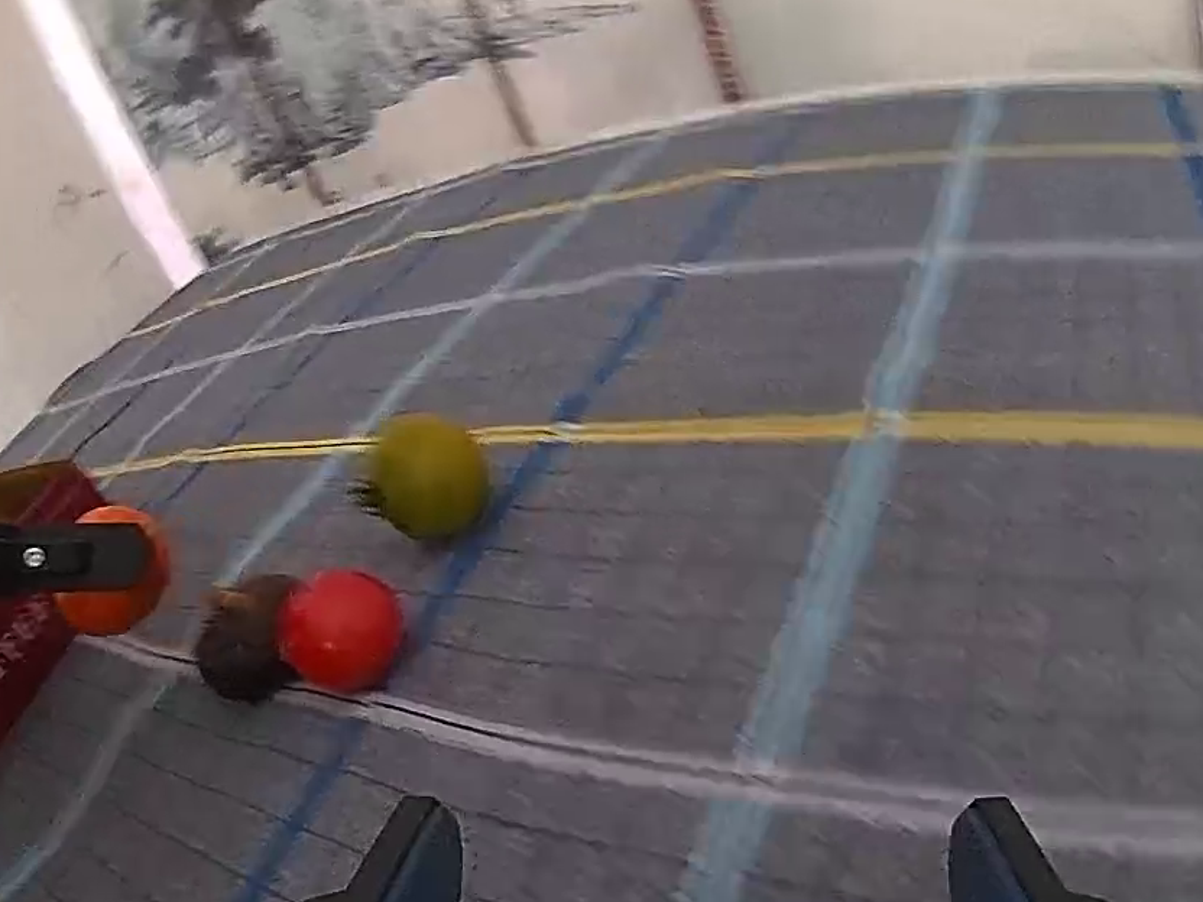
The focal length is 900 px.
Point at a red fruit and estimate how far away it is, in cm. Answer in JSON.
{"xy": [334, 632], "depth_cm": 20.4}
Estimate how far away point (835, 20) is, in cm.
74.4
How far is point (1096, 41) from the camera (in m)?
0.652
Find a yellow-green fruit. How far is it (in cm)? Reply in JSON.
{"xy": [422, 469], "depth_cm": 23.6}
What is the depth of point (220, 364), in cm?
47.9
